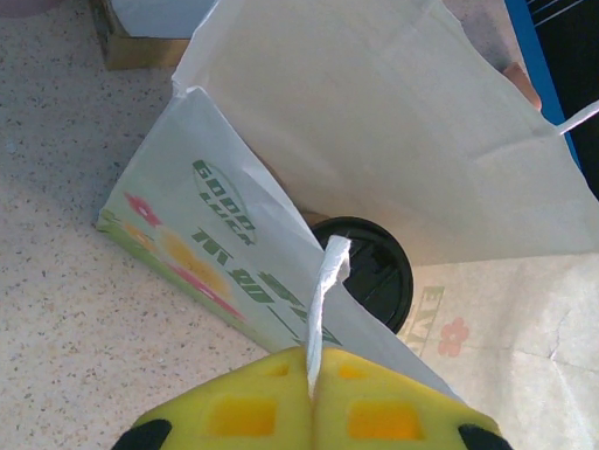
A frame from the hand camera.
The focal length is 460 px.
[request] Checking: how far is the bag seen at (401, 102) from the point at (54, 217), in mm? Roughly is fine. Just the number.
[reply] 261
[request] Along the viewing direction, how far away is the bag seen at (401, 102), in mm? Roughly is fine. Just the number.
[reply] 239
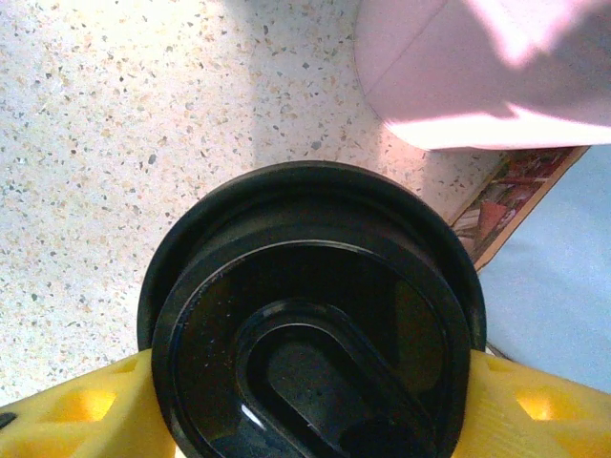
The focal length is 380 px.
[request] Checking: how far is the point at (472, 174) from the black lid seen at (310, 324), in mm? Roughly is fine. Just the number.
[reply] 155
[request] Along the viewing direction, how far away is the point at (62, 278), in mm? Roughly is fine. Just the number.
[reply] 206
